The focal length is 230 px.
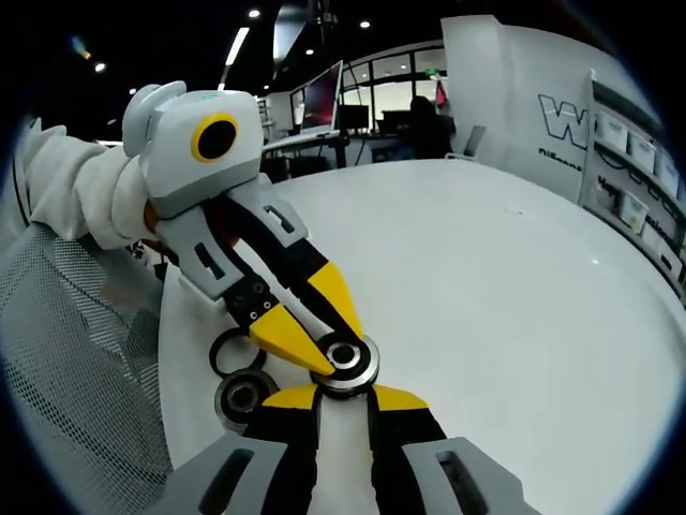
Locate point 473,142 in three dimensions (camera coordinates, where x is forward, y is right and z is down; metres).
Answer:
(1.535, 1.135, -1.169)

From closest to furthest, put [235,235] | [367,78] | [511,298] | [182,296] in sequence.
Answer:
[235,235] < [511,298] < [182,296] < [367,78]

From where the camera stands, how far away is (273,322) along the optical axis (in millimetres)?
108

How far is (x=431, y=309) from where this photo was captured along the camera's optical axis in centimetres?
17.9

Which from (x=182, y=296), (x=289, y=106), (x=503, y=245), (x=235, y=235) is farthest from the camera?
(x=289, y=106)

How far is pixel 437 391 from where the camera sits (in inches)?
4.78

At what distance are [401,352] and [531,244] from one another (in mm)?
291

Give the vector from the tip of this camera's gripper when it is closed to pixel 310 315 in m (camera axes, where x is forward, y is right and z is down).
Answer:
(0.055, -0.033, -0.027)

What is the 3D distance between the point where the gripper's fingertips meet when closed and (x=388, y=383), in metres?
0.025

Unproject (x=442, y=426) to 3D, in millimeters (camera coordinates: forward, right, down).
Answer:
(102, 56, 89)

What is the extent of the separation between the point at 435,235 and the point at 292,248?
8.49 inches

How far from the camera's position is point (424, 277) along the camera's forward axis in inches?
8.37

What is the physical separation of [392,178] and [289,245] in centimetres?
48.3

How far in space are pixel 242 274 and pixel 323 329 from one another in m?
0.080

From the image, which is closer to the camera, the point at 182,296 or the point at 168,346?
the point at 168,346

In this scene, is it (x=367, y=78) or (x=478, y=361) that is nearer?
(x=478, y=361)

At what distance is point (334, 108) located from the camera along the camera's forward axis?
510 millimetres

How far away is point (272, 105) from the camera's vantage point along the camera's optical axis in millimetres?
3511

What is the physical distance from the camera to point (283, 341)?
107mm

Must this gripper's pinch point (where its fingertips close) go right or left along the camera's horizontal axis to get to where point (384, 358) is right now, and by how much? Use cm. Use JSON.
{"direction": "right", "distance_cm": 2.2}

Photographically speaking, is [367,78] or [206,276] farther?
[367,78]

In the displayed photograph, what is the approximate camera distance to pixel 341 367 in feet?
0.396

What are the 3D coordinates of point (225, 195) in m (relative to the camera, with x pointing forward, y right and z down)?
(0.129, -0.080, -0.052)

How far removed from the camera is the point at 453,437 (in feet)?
0.311

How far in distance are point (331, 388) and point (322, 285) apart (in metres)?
0.060

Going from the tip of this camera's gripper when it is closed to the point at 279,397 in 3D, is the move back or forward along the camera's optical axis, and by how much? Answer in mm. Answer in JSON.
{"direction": "back", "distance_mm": 37}

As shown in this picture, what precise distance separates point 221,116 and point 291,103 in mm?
5030
